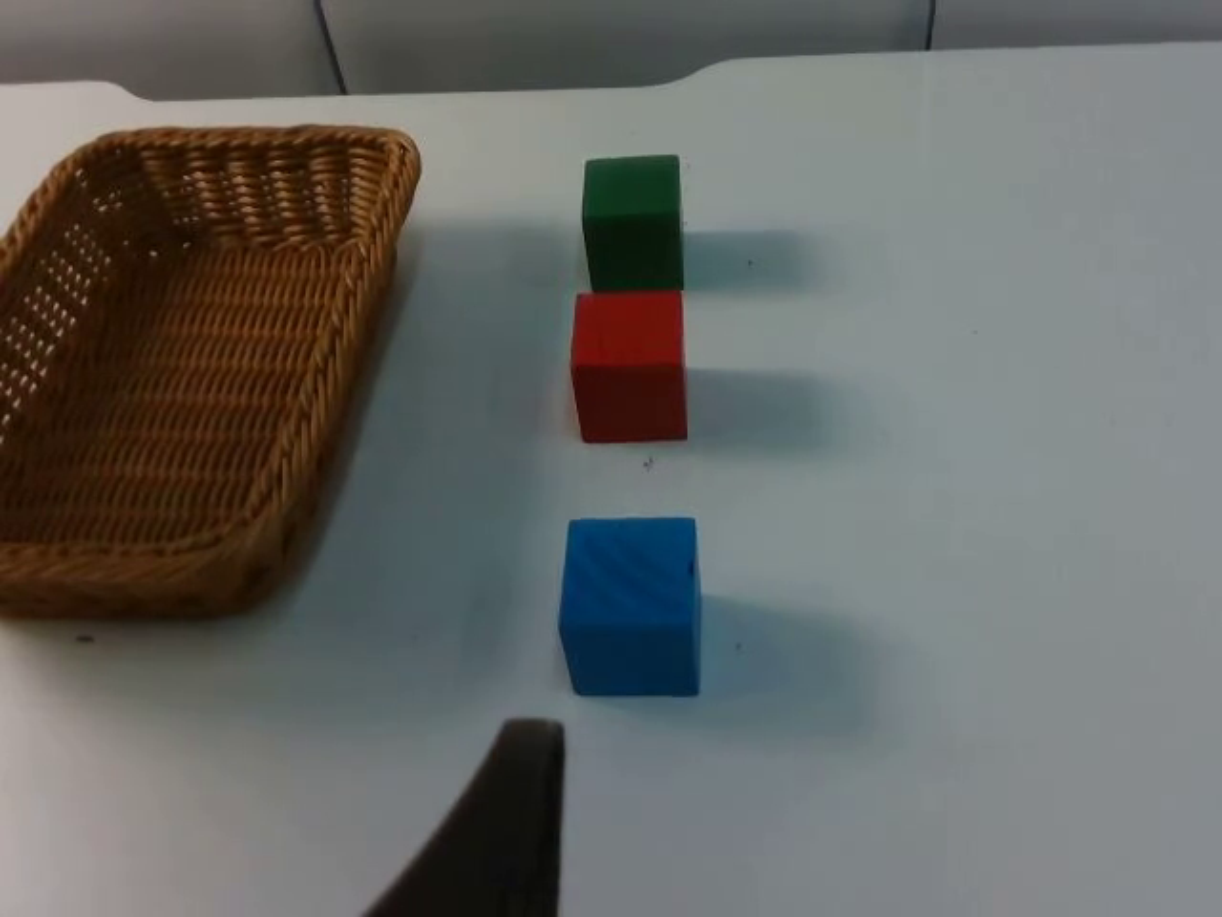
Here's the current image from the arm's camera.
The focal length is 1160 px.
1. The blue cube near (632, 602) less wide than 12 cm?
Yes
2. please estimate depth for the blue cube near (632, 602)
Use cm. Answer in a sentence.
Seen from the camera, the blue cube near (632, 602) lies at a depth of 41.9 cm.
